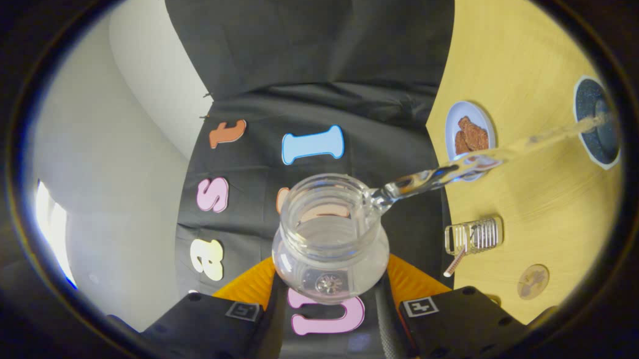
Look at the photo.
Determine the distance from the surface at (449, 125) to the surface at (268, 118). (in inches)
around 38.7 in

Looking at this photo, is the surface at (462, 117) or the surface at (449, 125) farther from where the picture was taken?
the surface at (449, 125)

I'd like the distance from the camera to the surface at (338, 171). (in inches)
around 33.7 in

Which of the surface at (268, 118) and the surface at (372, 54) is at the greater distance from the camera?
the surface at (268, 118)

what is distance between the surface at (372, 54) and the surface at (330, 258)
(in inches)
around 43.3 in

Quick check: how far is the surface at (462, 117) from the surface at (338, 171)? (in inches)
around 21.9 in

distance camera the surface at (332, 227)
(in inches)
around 3.8 in

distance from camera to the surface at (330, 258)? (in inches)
around 3.5 in

